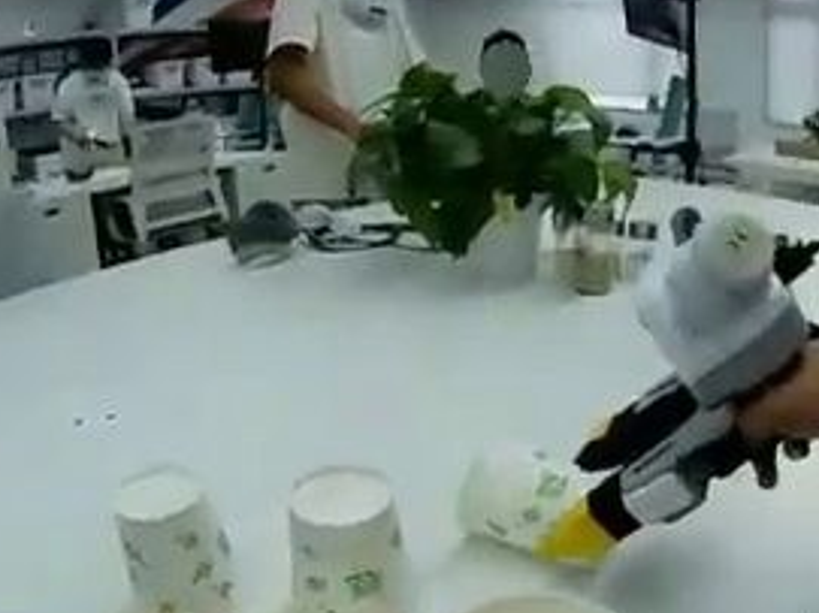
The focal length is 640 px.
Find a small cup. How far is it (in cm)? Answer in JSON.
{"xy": [176, 548], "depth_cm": 29.3}
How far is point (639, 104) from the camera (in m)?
5.472
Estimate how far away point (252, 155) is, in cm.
322.8
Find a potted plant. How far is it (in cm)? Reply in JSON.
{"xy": [472, 164], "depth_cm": 78.2}
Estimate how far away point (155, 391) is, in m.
0.608
